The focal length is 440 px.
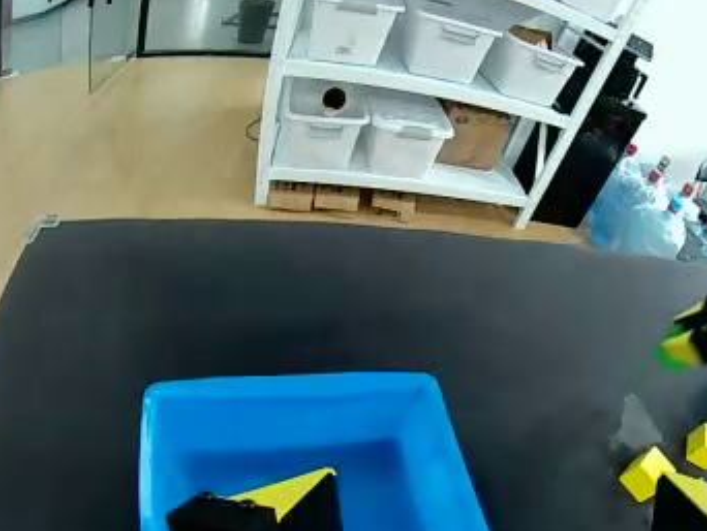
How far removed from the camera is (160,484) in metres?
0.20

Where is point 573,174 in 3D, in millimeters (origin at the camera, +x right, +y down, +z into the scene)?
(930, -423, 1700)

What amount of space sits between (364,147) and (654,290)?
4.232ft

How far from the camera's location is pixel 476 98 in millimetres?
1372

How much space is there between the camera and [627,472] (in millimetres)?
265

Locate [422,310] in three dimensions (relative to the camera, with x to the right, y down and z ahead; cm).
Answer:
(6.1, 4.0, 37.9)

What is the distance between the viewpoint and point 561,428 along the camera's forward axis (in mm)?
306

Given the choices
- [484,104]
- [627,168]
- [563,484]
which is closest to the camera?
[563,484]

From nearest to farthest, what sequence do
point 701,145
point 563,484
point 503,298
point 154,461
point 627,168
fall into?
point 154,461, point 563,484, point 503,298, point 627,168, point 701,145

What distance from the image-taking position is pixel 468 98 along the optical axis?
4.495 ft

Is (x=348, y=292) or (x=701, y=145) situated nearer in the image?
(x=348, y=292)

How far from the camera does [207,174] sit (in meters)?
1.74

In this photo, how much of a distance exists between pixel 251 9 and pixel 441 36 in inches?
73.57

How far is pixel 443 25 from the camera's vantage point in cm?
121.3

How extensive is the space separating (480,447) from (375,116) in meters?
1.32

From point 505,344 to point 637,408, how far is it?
0.15 metres

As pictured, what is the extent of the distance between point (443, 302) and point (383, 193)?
136.7 cm

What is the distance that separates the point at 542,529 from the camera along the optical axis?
24.0cm

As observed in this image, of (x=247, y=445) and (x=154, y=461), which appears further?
(x=247, y=445)

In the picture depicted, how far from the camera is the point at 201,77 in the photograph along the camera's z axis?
244.8 cm

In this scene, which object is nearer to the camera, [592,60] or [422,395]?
[422,395]

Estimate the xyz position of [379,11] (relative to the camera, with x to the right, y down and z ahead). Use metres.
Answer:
(0.018, -0.774, 1.178)

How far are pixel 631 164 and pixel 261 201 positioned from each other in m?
1.58
